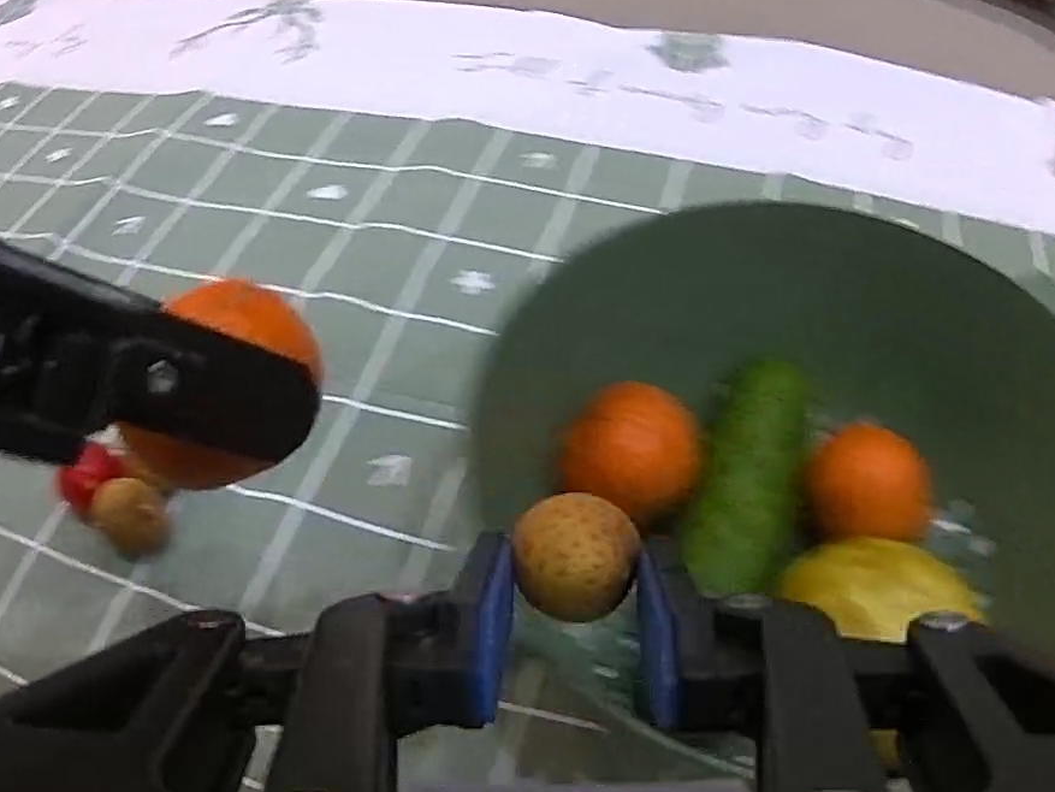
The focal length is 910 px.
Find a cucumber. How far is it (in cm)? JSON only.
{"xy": [735, 535], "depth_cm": 25.9}
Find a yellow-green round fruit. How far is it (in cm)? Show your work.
Pixel: (575, 545)
Edges: (557, 618), (585, 494)
Span in pixels = sqrt((585 - 557)^2 + (618 - 494)^2) = 127 px
Real span ≈ 2.1 cm
Depth = focal length * real span / span in pixels = 910 * 2.1 / 127 = 15.0 cm
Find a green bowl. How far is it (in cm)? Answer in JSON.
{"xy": [908, 334], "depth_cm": 30.5}
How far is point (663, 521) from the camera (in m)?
0.282
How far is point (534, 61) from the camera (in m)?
0.534
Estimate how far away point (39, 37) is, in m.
0.587
